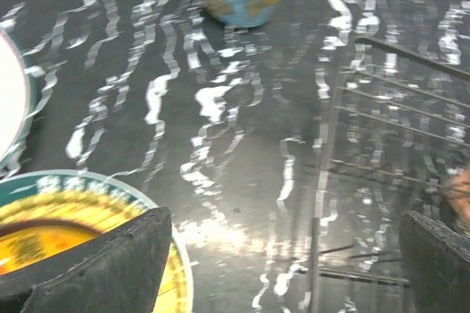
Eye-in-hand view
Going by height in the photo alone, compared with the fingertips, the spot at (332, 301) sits lower.
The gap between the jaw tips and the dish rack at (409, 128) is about 36.2 cm.
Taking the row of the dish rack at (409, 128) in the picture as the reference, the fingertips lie below it.
